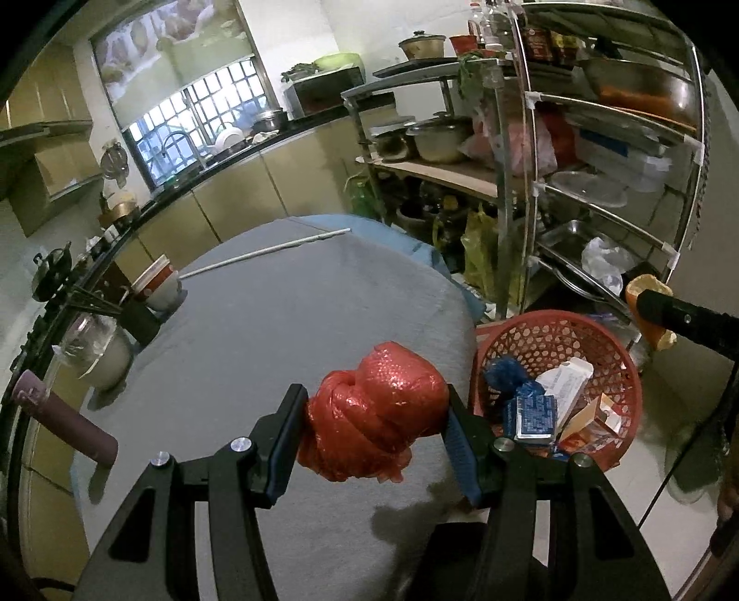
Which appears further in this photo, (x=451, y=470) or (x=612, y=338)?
(x=612, y=338)

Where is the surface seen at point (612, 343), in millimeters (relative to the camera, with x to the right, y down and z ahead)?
(328, 36, 276)

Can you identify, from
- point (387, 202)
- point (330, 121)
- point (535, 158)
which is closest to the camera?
point (535, 158)

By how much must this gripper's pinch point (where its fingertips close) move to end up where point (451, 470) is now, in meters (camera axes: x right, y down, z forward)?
(0.071, 0.096, 0.079)

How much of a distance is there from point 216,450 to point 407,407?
11.62 inches

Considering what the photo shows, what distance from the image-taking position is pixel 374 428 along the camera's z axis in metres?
0.09

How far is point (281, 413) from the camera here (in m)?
0.09

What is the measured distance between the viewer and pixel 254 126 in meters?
1.42

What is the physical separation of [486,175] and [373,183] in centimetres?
53.4

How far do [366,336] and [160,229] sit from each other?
60.58 inches

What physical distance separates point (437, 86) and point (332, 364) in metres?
1.29

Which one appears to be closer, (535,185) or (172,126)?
(535,185)

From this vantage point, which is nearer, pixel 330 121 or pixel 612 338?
pixel 612 338

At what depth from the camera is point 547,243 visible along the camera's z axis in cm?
54.4

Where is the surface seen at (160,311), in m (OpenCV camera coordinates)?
(-0.492, -0.013, 0.538)

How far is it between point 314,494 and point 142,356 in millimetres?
499

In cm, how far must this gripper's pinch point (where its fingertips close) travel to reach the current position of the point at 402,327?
20.2

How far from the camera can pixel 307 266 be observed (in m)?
0.48

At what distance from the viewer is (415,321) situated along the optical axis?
32.8 centimetres

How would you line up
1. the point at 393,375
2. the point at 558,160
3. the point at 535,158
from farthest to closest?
the point at 558,160, the point at 535,158, the point at 393,375

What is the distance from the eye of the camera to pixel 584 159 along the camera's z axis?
47.4 cm

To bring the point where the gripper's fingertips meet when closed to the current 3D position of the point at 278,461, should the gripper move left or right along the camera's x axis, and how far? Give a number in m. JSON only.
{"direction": "left", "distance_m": 0.026}

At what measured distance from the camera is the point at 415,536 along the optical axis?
7.08 inches

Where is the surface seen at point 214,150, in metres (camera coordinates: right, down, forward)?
(-0.878, -0.946, 1.231)

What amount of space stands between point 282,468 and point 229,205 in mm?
1593

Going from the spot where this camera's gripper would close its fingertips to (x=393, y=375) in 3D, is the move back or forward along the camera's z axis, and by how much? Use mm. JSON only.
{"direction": "back", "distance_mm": 36}

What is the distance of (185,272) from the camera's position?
2.207ft
